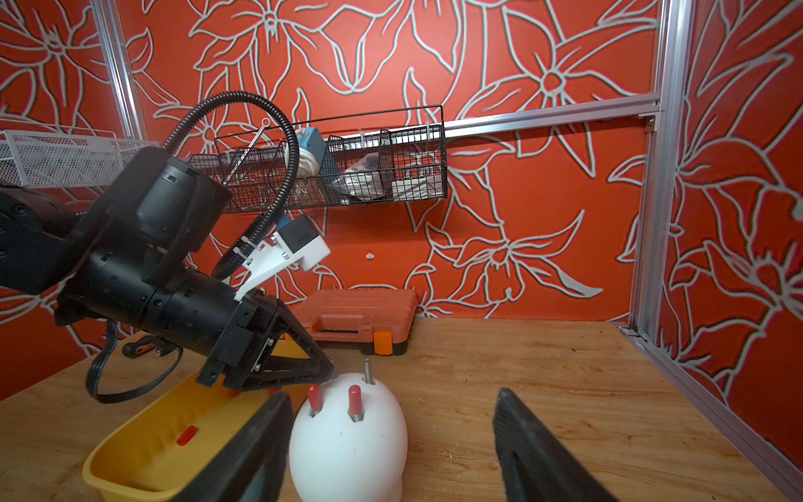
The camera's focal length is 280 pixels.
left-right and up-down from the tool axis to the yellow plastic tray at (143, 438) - 31.3 cm to the left, then 27.1 cm down
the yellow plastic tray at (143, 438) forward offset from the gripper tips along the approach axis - 14.8 cm
